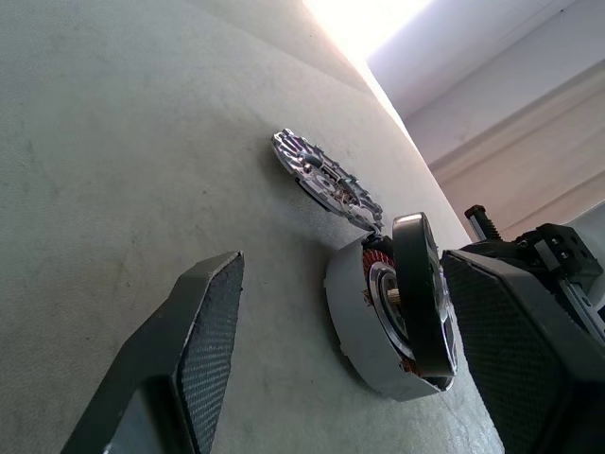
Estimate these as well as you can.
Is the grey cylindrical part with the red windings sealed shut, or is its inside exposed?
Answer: Its inside is exposed, with the red windings in view.
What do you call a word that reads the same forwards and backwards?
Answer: It is called a palindrome.
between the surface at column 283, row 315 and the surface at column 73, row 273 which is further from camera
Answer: The surface at column 283, row 315
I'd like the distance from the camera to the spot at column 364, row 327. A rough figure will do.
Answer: Around 16cm
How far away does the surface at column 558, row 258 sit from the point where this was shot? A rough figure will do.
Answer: Around 21cm
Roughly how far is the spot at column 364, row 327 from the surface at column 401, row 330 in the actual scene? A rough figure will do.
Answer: Around 2cm
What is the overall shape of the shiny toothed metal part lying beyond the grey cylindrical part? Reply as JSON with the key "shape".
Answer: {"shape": "flat disc"}
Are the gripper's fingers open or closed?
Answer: The gripper is open, with a wide gap between its two fingers.
